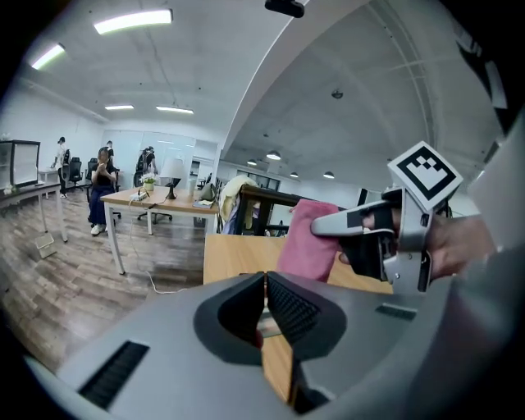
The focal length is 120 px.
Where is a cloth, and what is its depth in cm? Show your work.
Pixel: (305, 239)
Endpoints: (287, 232), (341, 247)
Size in pixels = sqrt((341 - 287)^2 + (247 - 232)^2) = 56 px
Physical size: about 8.2 cm
Depth = focal length * physical size / size in pixels = 120 * 8.2 / 56 = 17.6 cm
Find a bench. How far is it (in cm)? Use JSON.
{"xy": [234, 256], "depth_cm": 44.8}
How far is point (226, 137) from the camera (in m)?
3.00
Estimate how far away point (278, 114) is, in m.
3.15
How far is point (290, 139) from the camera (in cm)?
444.7
